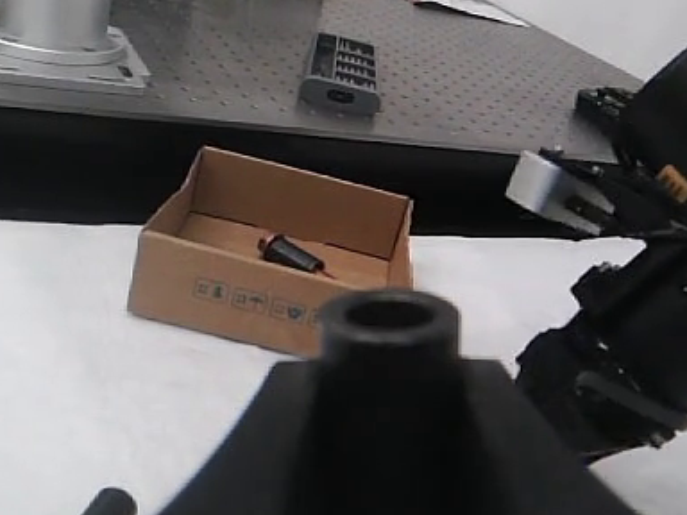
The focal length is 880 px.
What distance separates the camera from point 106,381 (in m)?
0.44

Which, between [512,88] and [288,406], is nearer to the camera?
[288,406]

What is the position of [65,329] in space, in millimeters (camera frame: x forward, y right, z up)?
(469, -143, -37)

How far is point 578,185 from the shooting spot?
1.242ft

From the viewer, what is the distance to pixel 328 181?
0.60 meters

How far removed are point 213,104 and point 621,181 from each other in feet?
1.25

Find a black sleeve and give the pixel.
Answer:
(387, 401)

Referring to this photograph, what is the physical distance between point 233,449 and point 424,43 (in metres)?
1.02

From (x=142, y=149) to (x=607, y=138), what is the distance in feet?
1.57

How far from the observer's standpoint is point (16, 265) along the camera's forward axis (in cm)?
51.2

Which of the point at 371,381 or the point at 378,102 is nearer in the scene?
the point at 371,381

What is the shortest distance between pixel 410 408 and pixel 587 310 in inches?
11.09

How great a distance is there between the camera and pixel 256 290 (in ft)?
1.58

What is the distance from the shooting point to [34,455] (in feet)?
1.26

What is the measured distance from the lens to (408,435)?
0.343ft

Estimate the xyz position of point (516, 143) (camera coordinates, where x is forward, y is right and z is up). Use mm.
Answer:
(769, 153, 100)

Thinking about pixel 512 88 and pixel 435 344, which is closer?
pixel 435 344

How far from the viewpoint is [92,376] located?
0.44 meters
